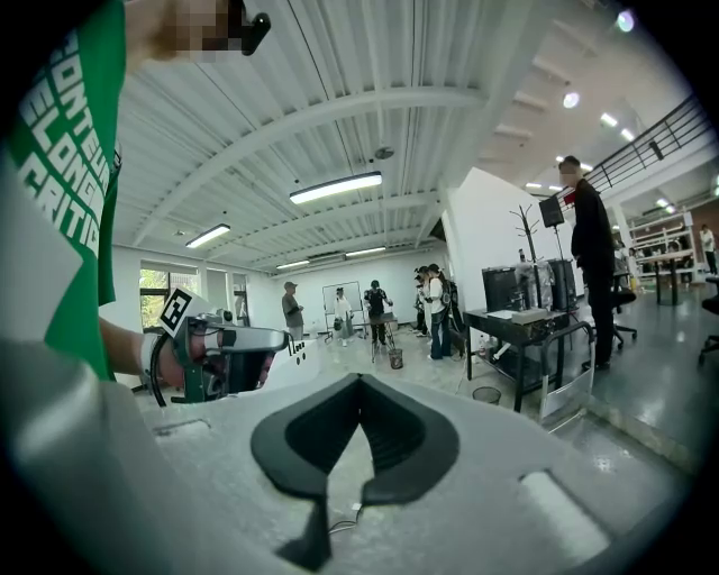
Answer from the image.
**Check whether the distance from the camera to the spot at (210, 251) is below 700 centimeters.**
Yes

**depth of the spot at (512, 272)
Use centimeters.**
Around 215 centimeters

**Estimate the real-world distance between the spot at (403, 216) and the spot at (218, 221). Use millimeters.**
Around 3665 millimeters

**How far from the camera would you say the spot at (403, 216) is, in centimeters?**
Around 353 centimeters

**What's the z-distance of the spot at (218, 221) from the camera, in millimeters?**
Around 2332 millimeters

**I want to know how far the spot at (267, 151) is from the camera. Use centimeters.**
Around 136 centimeters

